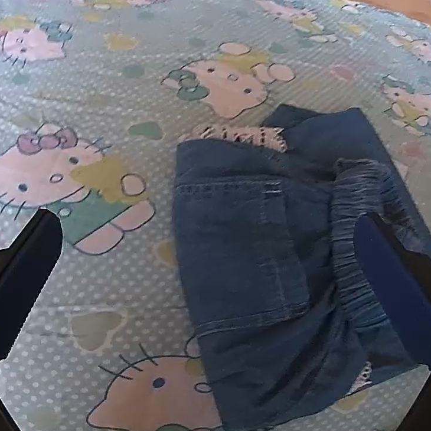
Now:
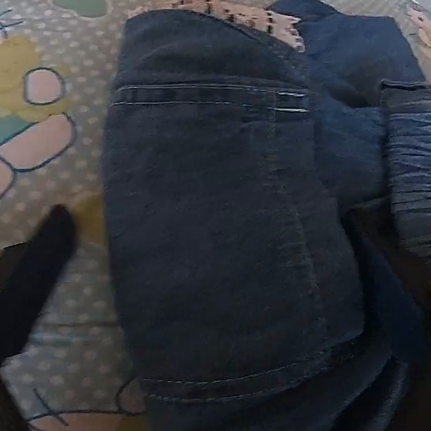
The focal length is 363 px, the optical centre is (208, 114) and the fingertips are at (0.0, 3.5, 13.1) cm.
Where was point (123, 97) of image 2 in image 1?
[182, 191]
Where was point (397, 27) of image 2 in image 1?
[362, 114]
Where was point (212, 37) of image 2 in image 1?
[228, 154]
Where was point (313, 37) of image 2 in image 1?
[293, 138]
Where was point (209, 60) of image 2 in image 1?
[227, 168]
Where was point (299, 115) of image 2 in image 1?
[276, 194]
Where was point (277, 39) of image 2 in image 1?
[267, 146]
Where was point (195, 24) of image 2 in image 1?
[217, 147]
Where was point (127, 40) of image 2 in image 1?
[179, 158]
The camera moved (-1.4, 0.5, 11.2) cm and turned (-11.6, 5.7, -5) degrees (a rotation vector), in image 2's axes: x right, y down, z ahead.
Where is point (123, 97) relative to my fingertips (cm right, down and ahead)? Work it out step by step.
In image 1: (182, 191)
Lens distortion: small
With the camera's turn undone = (182, 191) rotated by (11.6, -5.7, 5) degrees = (143, 113)
Parallax in x = 143 − 123 = 20 px
Pixels from centre = 143 − 208 = -65 px
Depth = (focal length × move right − pixels from centre × move ahead) / parallax = (363 × (-1.4) − (-65) × 11.2) / 20 = (-508.2 − (-728)) / 20 = 219.8 / 20 = 11.0 cm
Right of the camera = (x − centre x) × depth / focal length = (123 − 208) × 11.0 / 363 = -2.6 cm
Down from the camera = (y − centre y) × depth / focal length = (97 − 114) × 11.0 / 363 = -0.5 cm
Offset = (right, down, depth) − fingertips = (-2.6, -0.5, 11.0) − (0.0, 3.5, 13.1) = (-2.6, -4.0, -2.1) cm
Would the fingertips close on that exact spot? no
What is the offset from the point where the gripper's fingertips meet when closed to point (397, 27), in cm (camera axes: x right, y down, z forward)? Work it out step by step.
In image 1: (362, 114)
Lens distortion: too large to triangulate
Estimated depth ≈ 21.5 cm
Right of the camera ≈ 12.7 cm
Down from the camera ≈ -5.8 cm
Offset = (right, down, depth) − fingertips = (12.7, -5.8, 21.5) − (0.0, 3.5, 13.1) = (12.7, -9.3, 8.4) cm
Would the fingertips close on that exact spot? no
